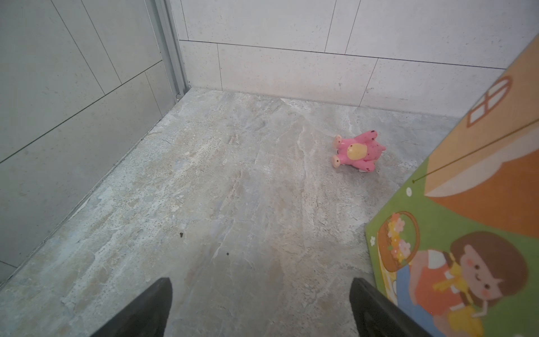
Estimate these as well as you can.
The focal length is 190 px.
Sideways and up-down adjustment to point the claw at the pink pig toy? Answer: 121 mm to the right, 9 mm up
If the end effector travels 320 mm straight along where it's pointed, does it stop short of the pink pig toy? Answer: nope
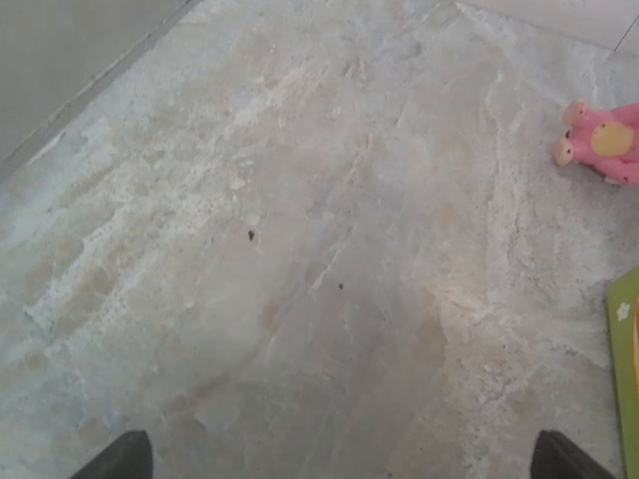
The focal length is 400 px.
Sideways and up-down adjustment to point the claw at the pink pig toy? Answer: 164 mm to the right, 14 mm up
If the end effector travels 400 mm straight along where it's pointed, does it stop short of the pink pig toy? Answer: nope
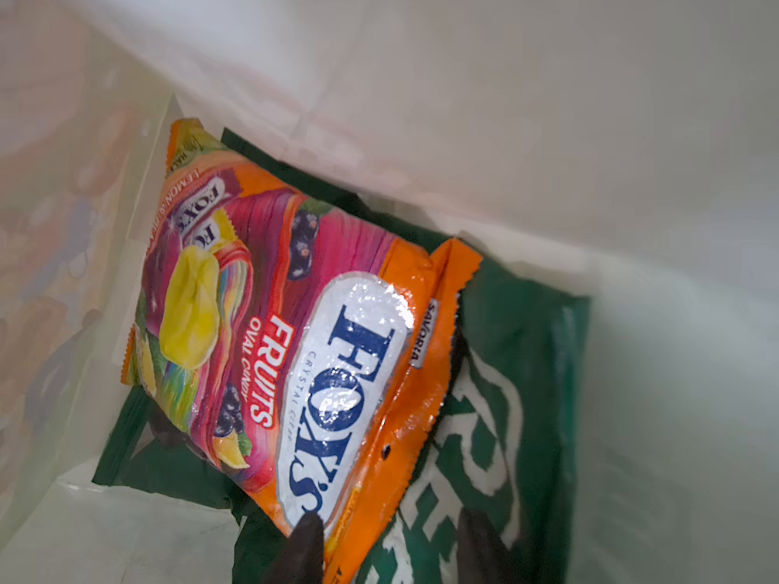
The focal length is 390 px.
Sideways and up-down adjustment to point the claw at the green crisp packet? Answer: 27 mm to the right, 9 mm up
